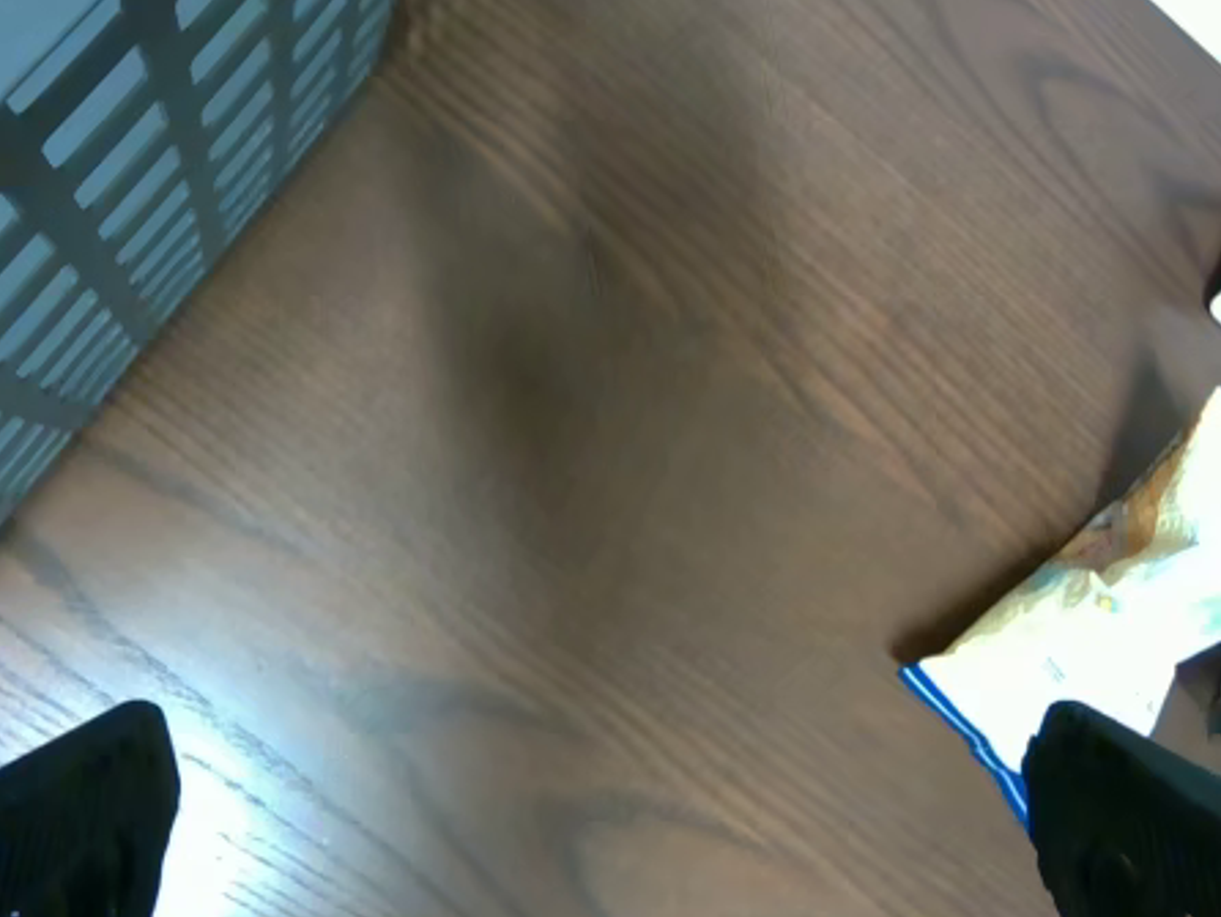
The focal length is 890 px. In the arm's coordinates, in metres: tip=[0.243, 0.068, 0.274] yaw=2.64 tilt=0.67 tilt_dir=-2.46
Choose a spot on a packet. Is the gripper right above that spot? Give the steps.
Packet: pixel (1184, 562)
Going straight down, the gripper lands at: (387, 622)
Gap right in the image ≈ 0.339 m
Gap up in the image ≈ 0.027 m
Image right, in the arm's axes = (cos(yaw), sin(yaw)) = (cos(2.64), sin(2.64)) = (-0.877, 0.481)
Image up, in the arm's axes = (-sin(yaw), cos(yaw)) = (-0.481, -0.877)
Move = gap right × image right + gap up × image up = 0.339 × (-0.877, 0.481) + 0.027 × (-0.481, -0.877) = (-0.310, 0.139) m
Goal = tip + move = (0.243, 0.068) + (-0.310, 0.139) = (-0.067, 0.207) m
Distance to move = √((-0.310)² + 0.139²) = 0.340 m
Lined up (within 0.02 m)? 0.340 ≥ 0.02, so no
